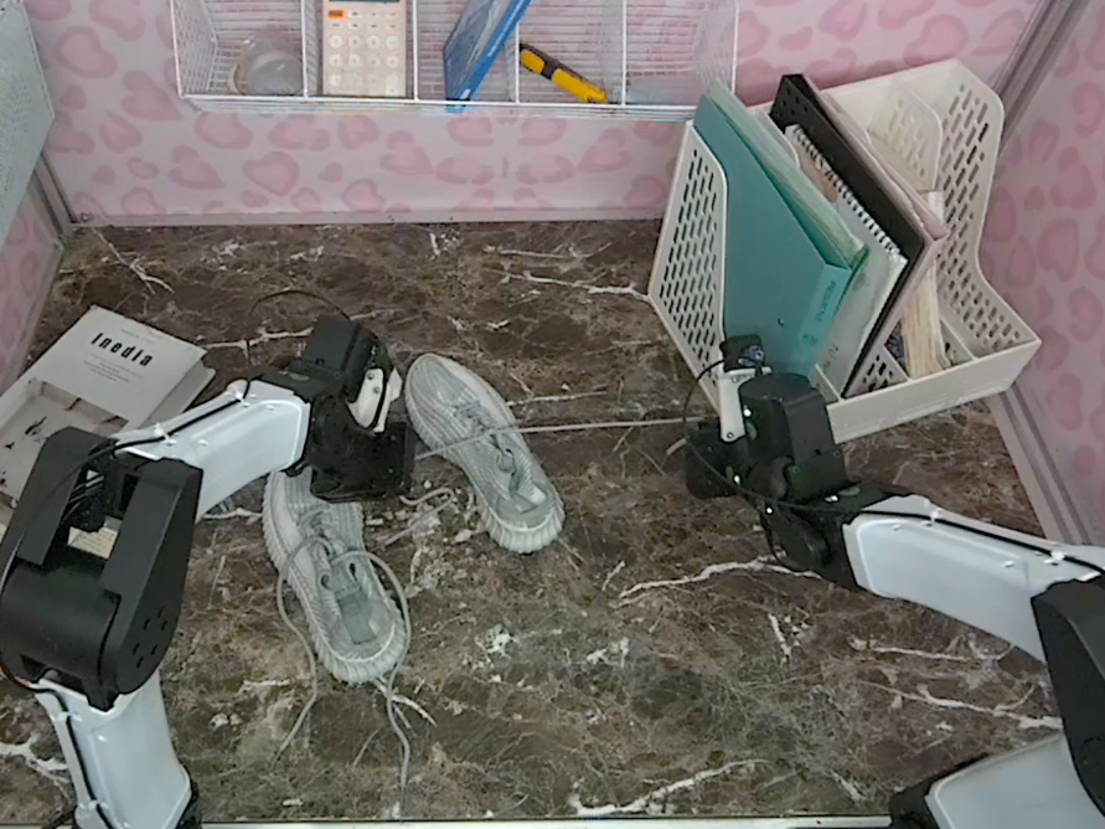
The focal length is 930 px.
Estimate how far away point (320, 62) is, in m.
0.97
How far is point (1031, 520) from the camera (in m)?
0.95
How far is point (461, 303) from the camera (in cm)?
114.6
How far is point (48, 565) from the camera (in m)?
0.51
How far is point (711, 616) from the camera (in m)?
0.90
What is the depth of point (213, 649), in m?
0.88
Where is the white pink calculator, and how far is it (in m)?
(363, 19), 0.964 m
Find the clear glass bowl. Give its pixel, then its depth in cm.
(266, 73), 95.8 cm
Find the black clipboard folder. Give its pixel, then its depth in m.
(799, 104), 0.910 m
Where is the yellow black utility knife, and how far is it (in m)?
(572, 80), 0.991 m
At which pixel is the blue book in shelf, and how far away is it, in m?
(495, 9), 0.903 m
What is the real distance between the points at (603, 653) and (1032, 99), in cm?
80.9
